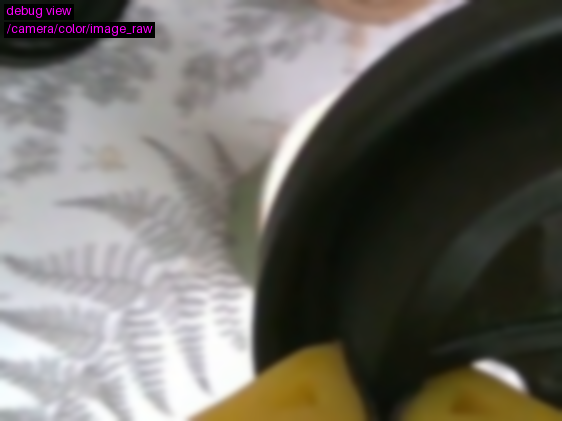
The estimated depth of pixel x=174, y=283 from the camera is 36.8 cm.
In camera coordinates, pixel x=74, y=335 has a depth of 35.5 cm.
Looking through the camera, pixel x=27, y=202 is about 35.3 cm away.
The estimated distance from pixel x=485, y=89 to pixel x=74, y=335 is 29.5 cm.
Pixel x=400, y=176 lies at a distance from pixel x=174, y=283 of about 28.9 cm.
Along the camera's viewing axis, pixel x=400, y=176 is 8.7 cm out.
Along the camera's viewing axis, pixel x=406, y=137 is 8.7 cm out.
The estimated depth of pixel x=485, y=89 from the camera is 8.5 cm.
